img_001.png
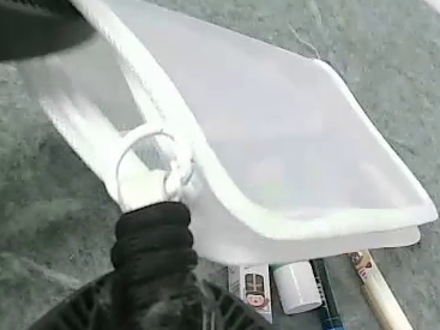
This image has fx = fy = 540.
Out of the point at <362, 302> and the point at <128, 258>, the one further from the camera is the point at <362, 302>.
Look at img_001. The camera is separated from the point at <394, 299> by 29 centimetres.
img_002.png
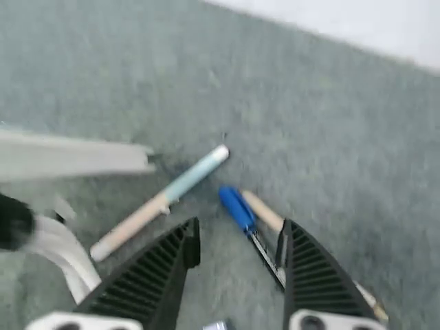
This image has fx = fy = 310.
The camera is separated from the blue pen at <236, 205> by 25 centimetres.
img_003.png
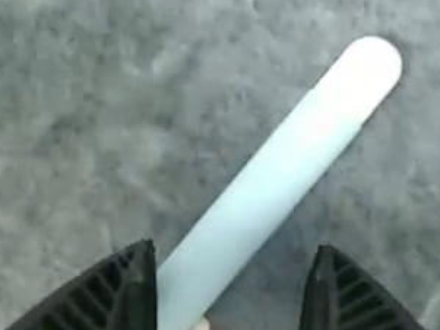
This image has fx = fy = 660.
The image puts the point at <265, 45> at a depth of 15 centimetres.
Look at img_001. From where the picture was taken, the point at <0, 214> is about 26 centimetres away.
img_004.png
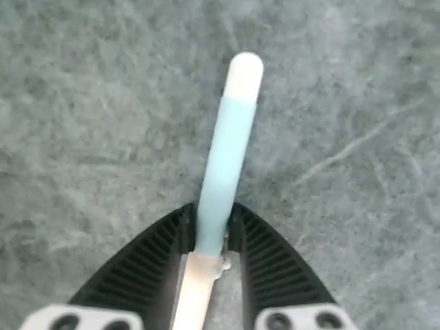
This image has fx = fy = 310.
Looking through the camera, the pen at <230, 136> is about 12 centimetres away.
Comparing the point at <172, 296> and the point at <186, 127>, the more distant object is the point at <186, 127>.
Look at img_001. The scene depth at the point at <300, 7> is 43 centimetres.
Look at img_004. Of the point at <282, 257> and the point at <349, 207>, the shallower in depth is the point at <282, 257>.
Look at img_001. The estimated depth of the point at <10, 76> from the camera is 30 centimetres.
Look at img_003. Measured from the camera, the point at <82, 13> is 16 centimetres away.
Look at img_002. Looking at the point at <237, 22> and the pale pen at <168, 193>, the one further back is the point at <237, 22>.
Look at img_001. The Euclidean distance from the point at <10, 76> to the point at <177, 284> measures 22 centimetres.
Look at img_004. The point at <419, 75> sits 12 centimetres from the camera.
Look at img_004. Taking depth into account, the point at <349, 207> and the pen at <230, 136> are 6 centimetres apart.
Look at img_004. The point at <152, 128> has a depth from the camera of 12 centimetres.
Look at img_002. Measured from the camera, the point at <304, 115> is 31 centimetres away.
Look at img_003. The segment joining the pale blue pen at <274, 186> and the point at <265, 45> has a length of 3 centimetres.
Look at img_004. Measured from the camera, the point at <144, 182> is 12 centimetres away.
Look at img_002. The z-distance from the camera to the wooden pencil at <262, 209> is 26 centimetres.
